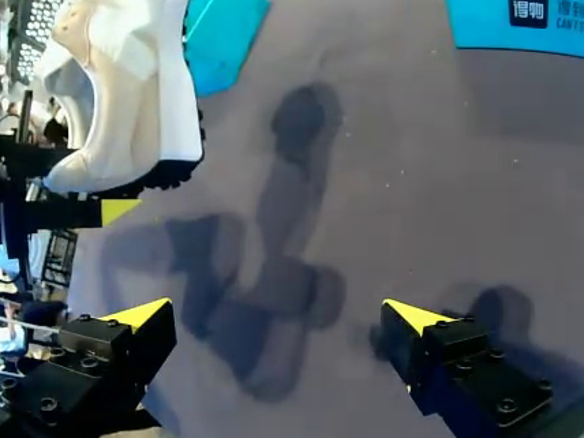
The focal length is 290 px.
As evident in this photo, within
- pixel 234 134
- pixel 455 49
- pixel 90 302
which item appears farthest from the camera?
pixel 90 302

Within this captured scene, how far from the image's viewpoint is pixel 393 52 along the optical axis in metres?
0.342

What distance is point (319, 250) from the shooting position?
32.2 centimetres

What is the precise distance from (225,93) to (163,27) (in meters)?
0.367

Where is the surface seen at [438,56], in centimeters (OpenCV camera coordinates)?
(20.0, -21.2, 30.3)

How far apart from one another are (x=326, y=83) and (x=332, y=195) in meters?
0.182

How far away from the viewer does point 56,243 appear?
2.887 m

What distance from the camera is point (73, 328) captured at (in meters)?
0.064

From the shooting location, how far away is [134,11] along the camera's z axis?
5.70 inches

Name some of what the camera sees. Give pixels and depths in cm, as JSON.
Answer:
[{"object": "shoe", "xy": [130, 55], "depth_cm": 15.2}]

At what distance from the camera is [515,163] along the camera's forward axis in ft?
0.745

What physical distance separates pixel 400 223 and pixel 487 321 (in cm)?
13.6

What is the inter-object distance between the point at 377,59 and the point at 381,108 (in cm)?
9.4

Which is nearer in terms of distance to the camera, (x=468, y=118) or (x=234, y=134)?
(x=468, y=118)

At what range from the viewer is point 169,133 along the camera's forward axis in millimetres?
193

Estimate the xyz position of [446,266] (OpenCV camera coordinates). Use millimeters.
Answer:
(148, 47, 244)

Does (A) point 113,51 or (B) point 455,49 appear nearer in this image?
(A) point 113,51

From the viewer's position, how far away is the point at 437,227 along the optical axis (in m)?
0.260
